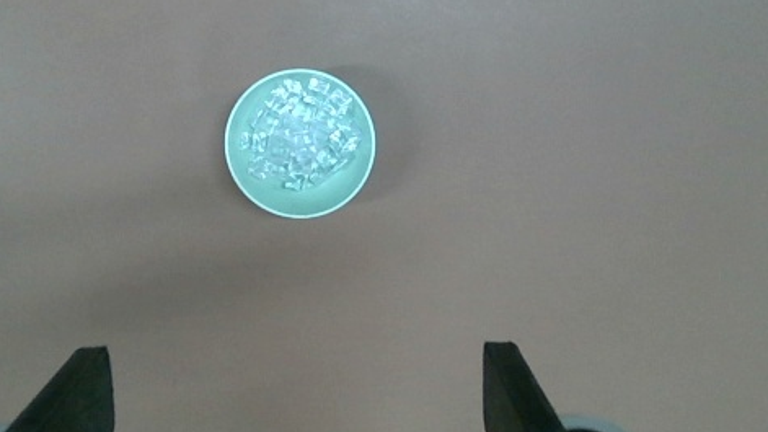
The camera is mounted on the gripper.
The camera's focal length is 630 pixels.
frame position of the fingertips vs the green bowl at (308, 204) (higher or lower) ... lower
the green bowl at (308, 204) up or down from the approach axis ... down
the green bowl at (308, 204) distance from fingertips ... 42.5 centimetres
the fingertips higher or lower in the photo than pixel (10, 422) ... higher
